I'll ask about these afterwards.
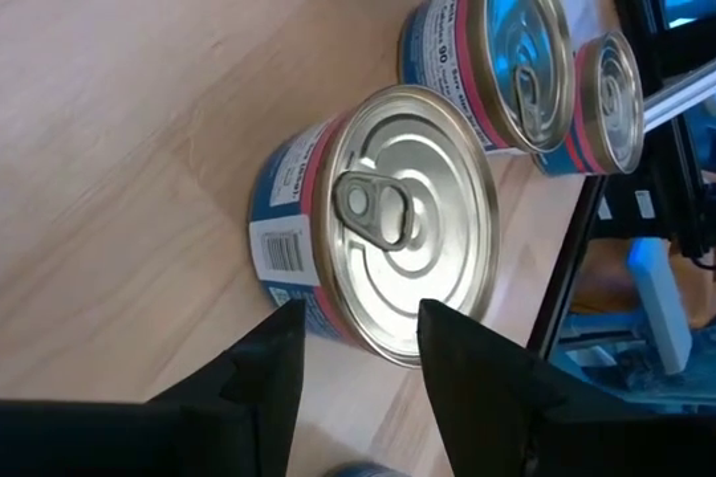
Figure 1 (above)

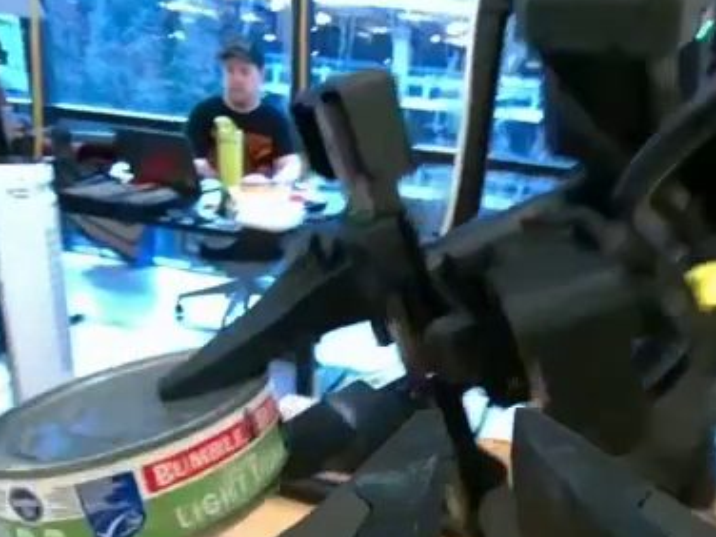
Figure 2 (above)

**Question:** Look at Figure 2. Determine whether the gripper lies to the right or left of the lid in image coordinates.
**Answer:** Right.

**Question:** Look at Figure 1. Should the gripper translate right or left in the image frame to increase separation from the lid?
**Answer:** Left.

